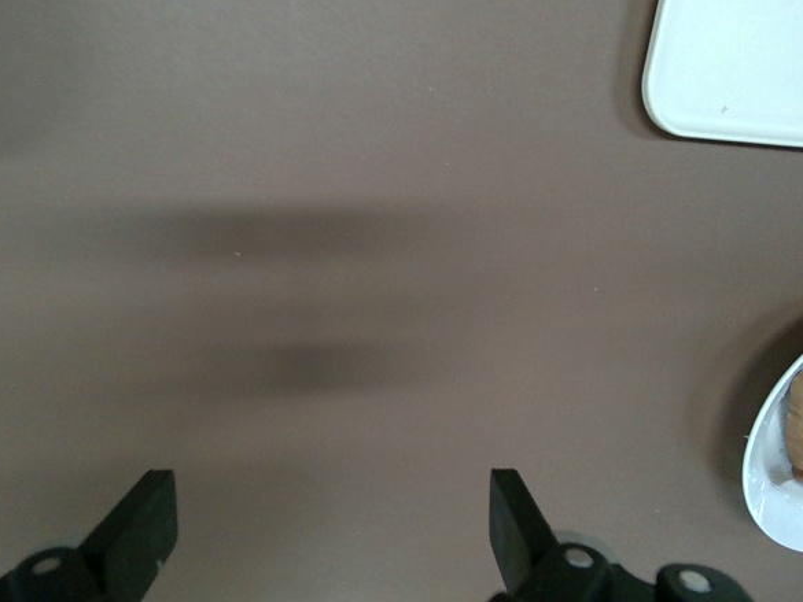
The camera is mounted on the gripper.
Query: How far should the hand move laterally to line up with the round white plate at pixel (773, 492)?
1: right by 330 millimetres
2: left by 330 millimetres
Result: 1: right by 330 millimetres
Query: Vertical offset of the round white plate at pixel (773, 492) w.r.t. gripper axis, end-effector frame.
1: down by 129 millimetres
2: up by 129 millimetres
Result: 1: down by 129 millimetres
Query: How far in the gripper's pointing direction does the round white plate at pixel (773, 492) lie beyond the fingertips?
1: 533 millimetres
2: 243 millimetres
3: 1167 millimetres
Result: 2: 243 millimetres
